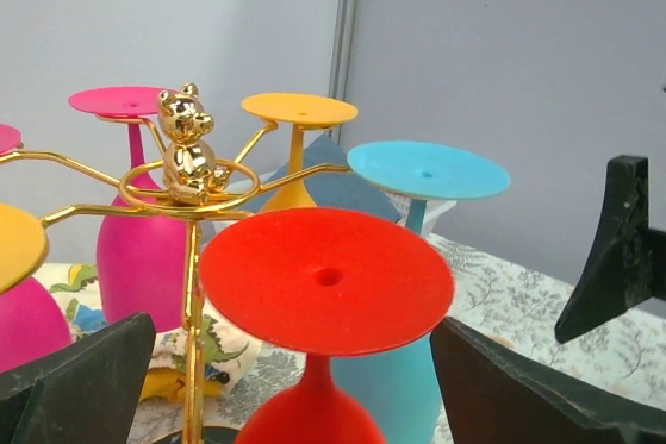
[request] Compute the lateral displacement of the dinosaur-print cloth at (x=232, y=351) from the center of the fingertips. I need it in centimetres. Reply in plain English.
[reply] The left-right offset of the dinosaur-print cloth at (x=232, y=351) with respect to the end effector is 6.2 centimetres left.
